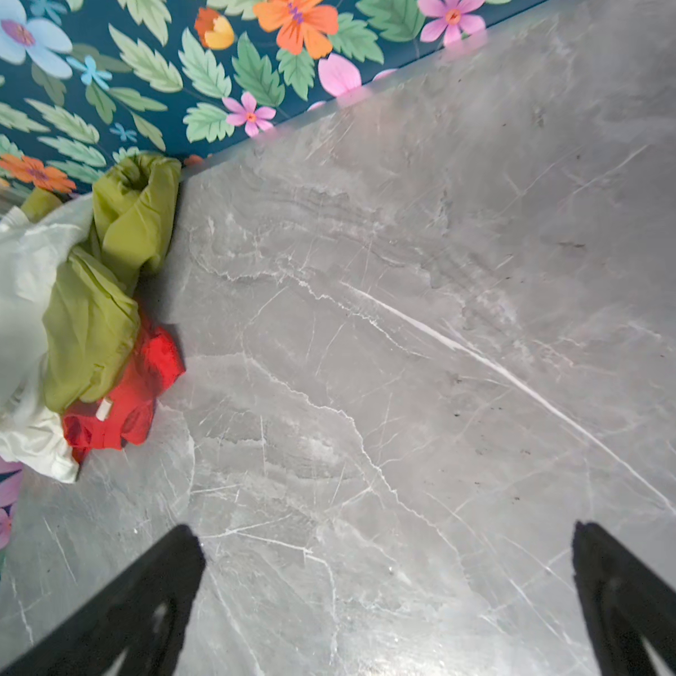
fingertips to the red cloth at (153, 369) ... 41.5 centimeters.
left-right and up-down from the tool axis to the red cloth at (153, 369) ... 25.2 centimeters left and 14.3 centimeters down.
